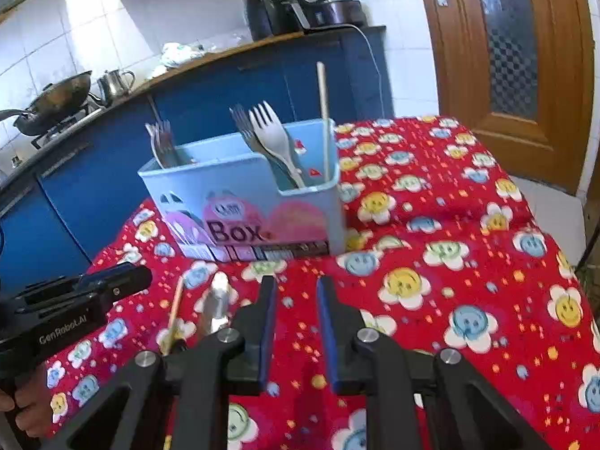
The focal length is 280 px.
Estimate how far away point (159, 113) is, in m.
0.652
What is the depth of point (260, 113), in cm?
24.8
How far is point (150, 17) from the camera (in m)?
0.873
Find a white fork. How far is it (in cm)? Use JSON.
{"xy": [270, 130], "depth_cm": 24.5}
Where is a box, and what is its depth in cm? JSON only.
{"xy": [225, 207], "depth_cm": 23.3}
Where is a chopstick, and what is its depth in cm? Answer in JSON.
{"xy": [165, 345], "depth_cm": 19.9}
